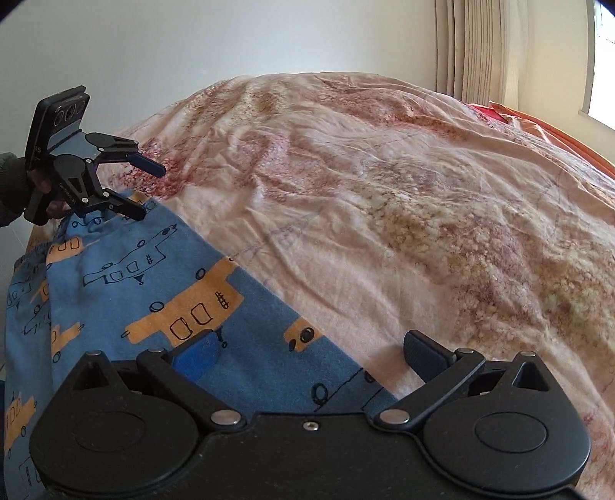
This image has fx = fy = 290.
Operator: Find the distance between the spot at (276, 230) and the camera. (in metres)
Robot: Maybe 0.21m.
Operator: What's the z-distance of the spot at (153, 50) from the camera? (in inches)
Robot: Roughly 35in.
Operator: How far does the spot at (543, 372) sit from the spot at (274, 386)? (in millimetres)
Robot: My estimate is 114mm.
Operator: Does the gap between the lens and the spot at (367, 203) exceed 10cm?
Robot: Yep
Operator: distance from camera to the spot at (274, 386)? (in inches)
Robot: Roughly 5in.
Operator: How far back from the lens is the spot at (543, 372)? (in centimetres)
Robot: Roughly 6cm from the viewpoint.
